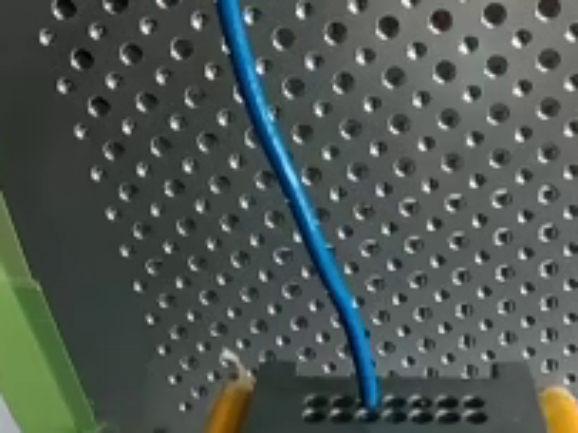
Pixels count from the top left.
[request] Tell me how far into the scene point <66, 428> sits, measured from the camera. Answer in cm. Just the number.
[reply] 47.2
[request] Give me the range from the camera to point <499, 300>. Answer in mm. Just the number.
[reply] 393
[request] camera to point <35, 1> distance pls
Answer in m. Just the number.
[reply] 0.343
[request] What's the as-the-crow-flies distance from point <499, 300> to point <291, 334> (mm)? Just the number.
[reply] 102
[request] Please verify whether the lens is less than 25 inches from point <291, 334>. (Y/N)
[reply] Y.
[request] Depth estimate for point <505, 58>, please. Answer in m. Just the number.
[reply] 0.331
